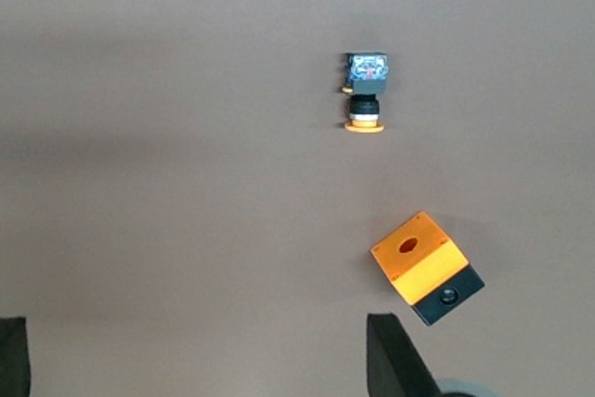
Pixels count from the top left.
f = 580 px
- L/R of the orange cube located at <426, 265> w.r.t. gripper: right
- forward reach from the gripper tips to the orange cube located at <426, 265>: 0.378 m
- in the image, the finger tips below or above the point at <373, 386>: above
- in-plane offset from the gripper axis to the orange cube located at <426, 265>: 0.199 m to the right, 0.129 m down
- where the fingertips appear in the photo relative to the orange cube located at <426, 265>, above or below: below
